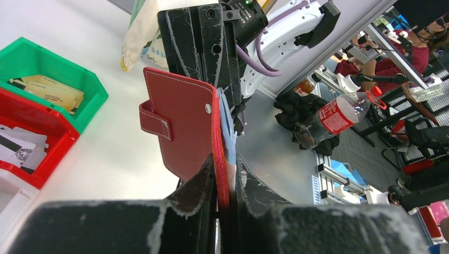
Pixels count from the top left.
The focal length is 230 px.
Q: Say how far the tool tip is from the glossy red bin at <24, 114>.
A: 449 mm.
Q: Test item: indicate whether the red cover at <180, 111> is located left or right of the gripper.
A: Left.
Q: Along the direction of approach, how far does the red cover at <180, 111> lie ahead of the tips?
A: 37 mm.
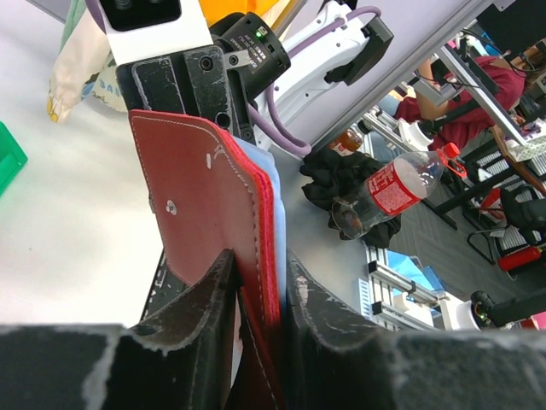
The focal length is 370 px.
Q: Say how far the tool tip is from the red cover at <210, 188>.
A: 32 mm.
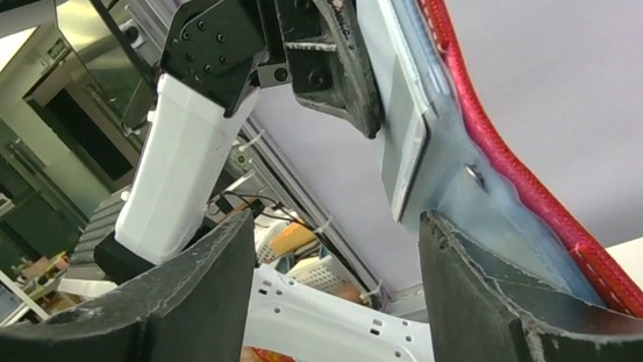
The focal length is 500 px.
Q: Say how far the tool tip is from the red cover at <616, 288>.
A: 77 mm.
